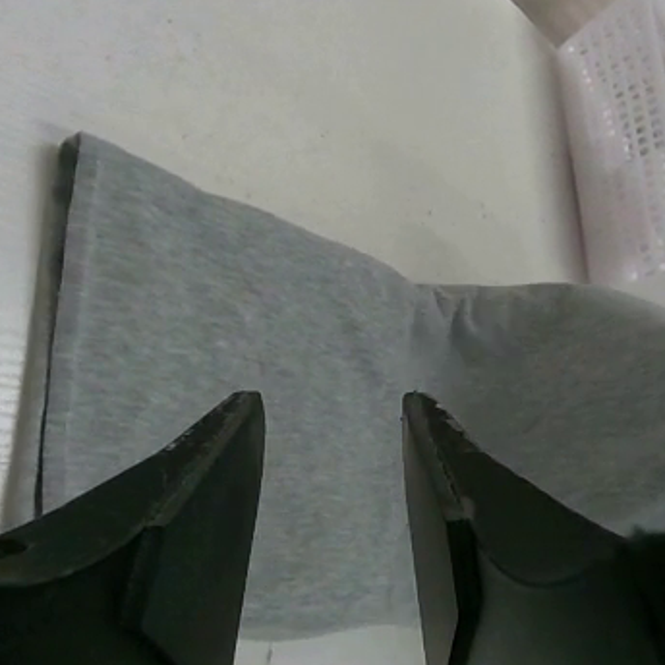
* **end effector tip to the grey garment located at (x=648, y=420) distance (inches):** 9.8
